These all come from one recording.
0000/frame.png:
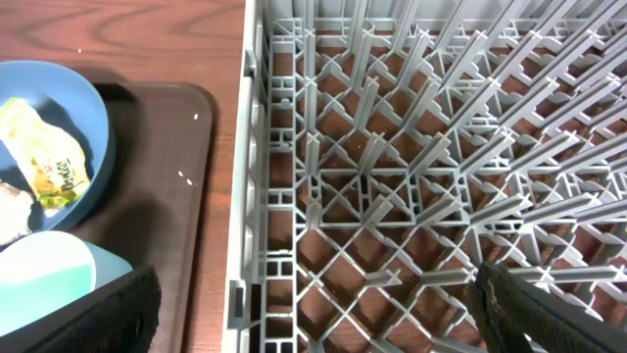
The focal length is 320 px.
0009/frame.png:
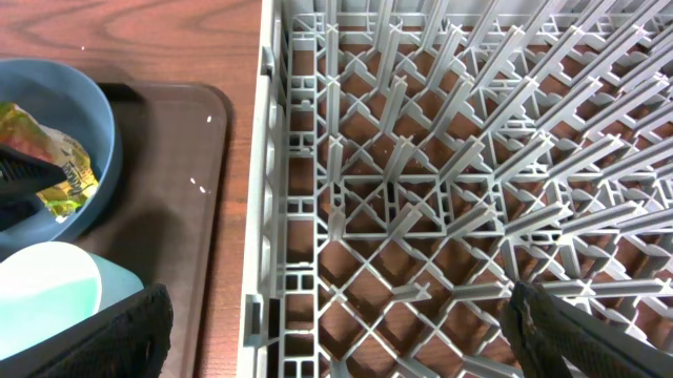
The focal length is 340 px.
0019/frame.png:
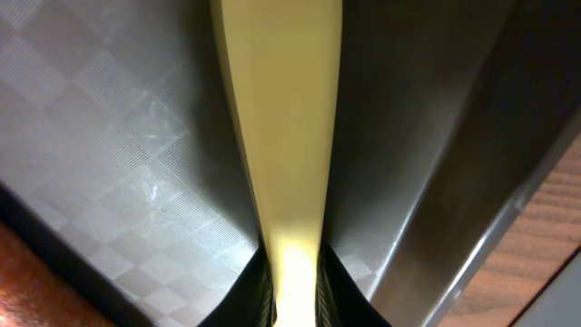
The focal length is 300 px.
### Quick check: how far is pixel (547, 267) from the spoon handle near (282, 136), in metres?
0.106

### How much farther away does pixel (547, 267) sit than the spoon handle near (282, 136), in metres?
0.035

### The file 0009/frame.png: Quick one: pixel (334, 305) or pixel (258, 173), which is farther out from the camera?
pixel (334, 305)

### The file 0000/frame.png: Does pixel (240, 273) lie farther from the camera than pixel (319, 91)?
No.

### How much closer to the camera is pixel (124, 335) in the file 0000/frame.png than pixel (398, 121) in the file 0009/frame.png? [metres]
0.273

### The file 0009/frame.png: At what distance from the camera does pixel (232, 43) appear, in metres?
0.391

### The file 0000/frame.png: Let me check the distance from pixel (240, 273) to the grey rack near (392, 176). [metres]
0.184

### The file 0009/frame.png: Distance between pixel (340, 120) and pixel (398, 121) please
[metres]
0.060

